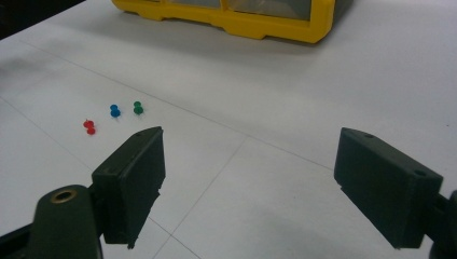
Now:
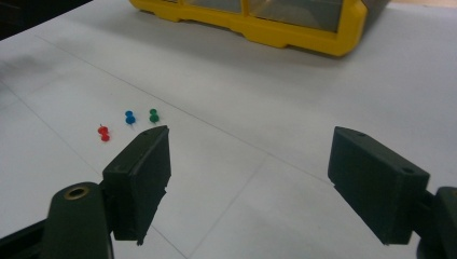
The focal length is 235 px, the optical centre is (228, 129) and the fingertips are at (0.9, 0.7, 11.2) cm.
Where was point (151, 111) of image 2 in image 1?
[135, 103]
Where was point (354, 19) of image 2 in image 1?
[323, 7]
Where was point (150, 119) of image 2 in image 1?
[134, 111]
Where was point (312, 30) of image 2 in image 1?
[287, 20]
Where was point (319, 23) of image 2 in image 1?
[296, 13]
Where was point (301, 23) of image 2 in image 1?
[278, 14]
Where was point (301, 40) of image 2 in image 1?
[277, 30]
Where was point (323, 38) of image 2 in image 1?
[298, 26]
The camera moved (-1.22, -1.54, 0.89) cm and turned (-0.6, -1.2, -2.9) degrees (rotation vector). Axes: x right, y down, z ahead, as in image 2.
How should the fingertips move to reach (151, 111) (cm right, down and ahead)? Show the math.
In image 1: (135, 103)
Lens distortion: small
With the camera's turn undone = (135, 103) rotated by (0.6, 1.2, 2.9) degrees = (142, 96)
Shift in y = 96 − 111 = -15 px
Pixels from centre = 96 − 129 = -33 px
Depth = (focal length × move down − pixels from centre × move ahead) / shift = (235 × (-1.54) − (-33) × 0.89) / (-15) = (-361.9 − (-29.37)) / (-15) = -332.53 / (-15) = 22.2 cm
Right of the camera = (x − centre x) × depth / focal length = (151 − 228) × 22.2 / 235 = -7.3 cm
Down from the camera = (y − centre y) × depth / focal length = (111 − 129) × 22.2 / 235 = -1.7 cm
From the fingertips = (right, down, depth) − fingertips = (-7.3, -1.7, 22.2) − (0.9, 0.7, 11.2) = (-8.2, -2.4, 11.0) cm
Between the fingers? no
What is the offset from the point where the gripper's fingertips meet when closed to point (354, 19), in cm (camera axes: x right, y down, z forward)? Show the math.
In image 1: (323, 7)
Lens distortion: small
With the camera's turn undone = (323, 7) rotated by (0.6, 1.2, 2.9) degrees = (336, 8)
Shift in x = 336 − 354 = -18 px
Pixels from centre = 336 − 228 = 108 px
Depth = (focal length × move right − pixels from centre × move ahead) / shift = (235 × (-1.22) − 108 × 0.89) / (-18) = (-286.7 − 96.12) / (-18) = -382.82 / (-18) = 21.3 cm
Right of the camera = (x − centre x) × depth / focal length = (354 − 228) × 21.3 / 235 = 11.4 cm
Down from the camera = (y − centre y) × depth / focal length = (19 − 129) × 21.3 / 235 = -10.0 cm
From the fingertips = (right, down, depth) − fingertips = (11.4, -10.0, 21.3) − (0.9, 0.7, 11.2) = (10.5, -10.7, 10.1) cm
Between the fingers? no
